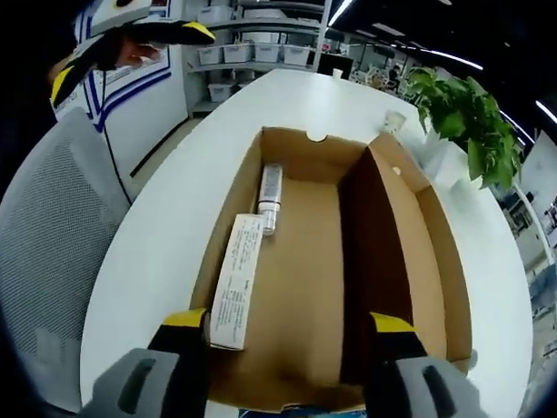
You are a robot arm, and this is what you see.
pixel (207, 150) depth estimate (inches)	14
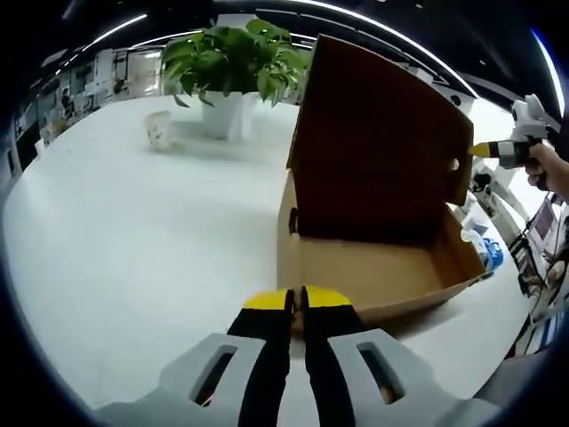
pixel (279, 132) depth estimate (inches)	21
